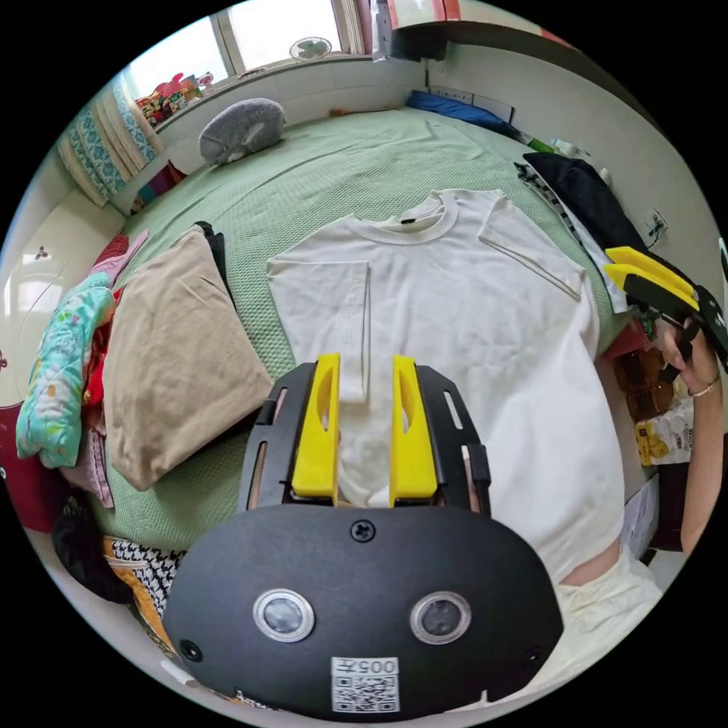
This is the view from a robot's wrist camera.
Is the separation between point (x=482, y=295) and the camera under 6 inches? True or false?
False.

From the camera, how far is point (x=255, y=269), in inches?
About 12.4 inches from the camera.

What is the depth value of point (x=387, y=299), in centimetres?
Maybe 27.7 centimetres.

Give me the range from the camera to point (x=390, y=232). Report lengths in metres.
That's 0.313 metres.

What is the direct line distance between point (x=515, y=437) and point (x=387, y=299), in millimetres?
Looks like 239 millimetres.

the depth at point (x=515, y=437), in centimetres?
Maybe 20.8 centimetres.

